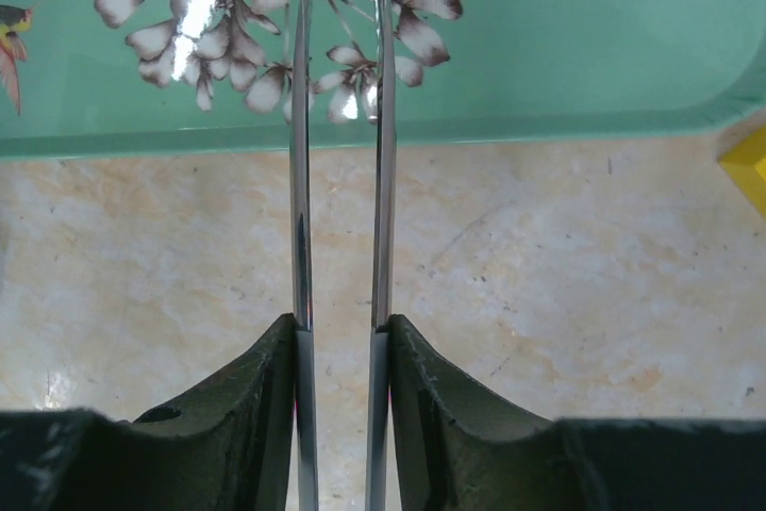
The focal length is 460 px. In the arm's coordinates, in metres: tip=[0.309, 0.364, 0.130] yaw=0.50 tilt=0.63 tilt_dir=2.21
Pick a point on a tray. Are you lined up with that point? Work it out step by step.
Tray: pixel (566, 76)
Where the gripper would land if lowered straight down: (369, 246)
Error right in the image ≈ 0.094 m
Error up in the image ≈ 0.088 m
Image right, in the arm's axes = (cos(yaw), sin(yaw)) = (cos(0.50), sin(0.50)) = (0.878, 0.479)
Image up, in the arm's axes = (-sin(yaw), cos(yaw)) = (-0.479, 0.878)
Move = error right * image right + error up * image up = 0.094 * (0.878, 0.479) + 0.088 * (-0.479, 0.878) = (0.040, 0.122) m
New position = tip + move = (0.309, 0.364) + (0.040, 0.122) = (0.349, 0.486) m
Distance to move = sqrt(0.040^2 + 0.122^2) = 0.128 m
Lined up (within 0.02 m)? 0.128 >= 0.02, so no
